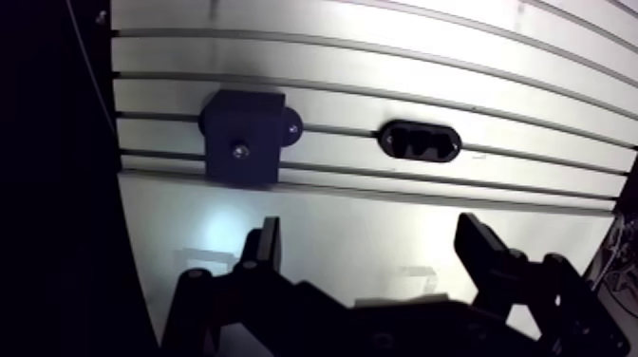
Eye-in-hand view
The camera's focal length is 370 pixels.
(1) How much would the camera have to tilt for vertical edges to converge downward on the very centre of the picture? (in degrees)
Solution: Approximately 27°
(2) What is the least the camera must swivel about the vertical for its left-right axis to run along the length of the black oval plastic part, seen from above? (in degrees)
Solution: Approximately 0°
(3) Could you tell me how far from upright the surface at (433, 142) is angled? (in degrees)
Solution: Approximately 55°
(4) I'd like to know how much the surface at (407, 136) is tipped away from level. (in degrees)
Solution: Approximately 15°
